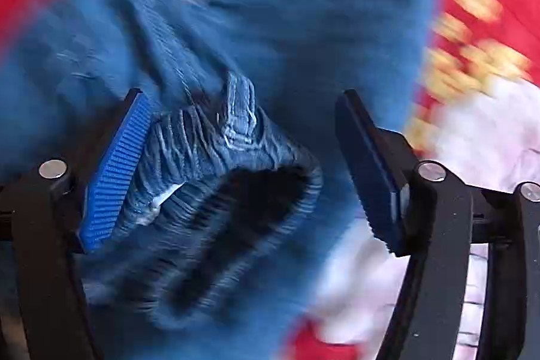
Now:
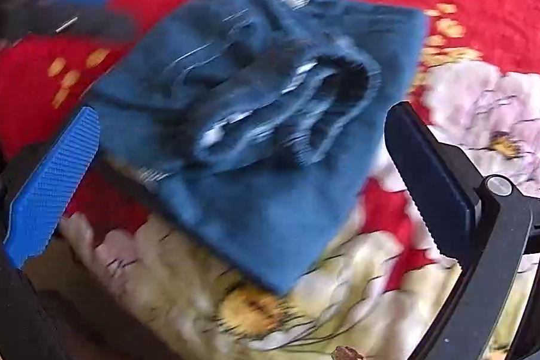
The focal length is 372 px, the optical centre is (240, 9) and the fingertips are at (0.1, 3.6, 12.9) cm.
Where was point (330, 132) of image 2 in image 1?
[227, 277]
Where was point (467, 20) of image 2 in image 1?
out of view
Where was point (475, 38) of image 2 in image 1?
[514, 18]
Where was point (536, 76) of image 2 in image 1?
out of view
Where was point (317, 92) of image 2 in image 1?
[195, 216]
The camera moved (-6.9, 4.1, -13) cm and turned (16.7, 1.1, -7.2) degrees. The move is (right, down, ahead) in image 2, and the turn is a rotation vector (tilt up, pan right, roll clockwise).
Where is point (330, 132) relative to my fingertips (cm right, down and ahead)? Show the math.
Same point in image 1: (227, 277)
Lens distortion: too large to triangulate
Depth by eye ≈ 20.3 cm
Right of the camera ≈ 5.2 cm
Down from the camera ≈ 7.1 cm
From the fingertips = (right, down, depth) - fingertips = (5.2, 7.1, 20.3) - (0.1, 3.6, 12.9) = (5.1, 3.5, 7.4) cm
Would the fingertips close on that exact spot? no
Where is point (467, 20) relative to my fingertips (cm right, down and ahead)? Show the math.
Same point in image 1: out of view, so can't triangulate
Depth by eye ≈ 29.2 cm
Right of the camera ≈ 20.7 cm
Down from the camera ≈ 0.9 cm
From the fingertips = (right, down, depth) - fingertips = (20.7, 0.9, 29.2) - (0.1, 3.6, 12.9) = (20.6, -2.7, 16.3) cm
Would the fingertips close on that exact spot? no
